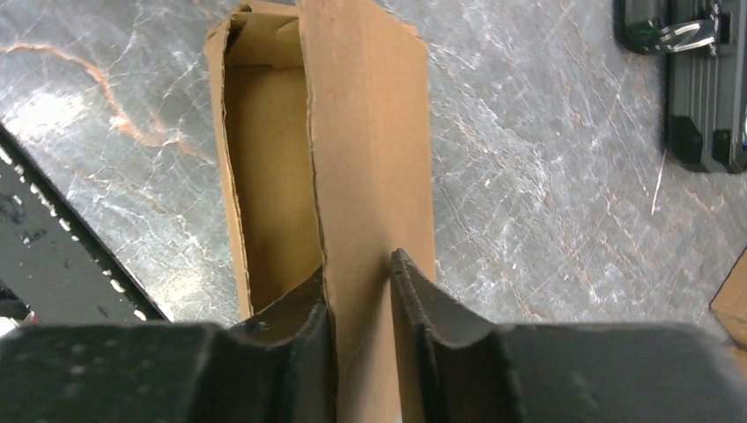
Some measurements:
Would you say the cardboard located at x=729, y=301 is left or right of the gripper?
right
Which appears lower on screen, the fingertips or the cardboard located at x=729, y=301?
the cardboard located at x=729, y=301
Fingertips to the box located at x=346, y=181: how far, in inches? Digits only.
1.6
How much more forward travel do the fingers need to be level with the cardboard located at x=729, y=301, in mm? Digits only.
93
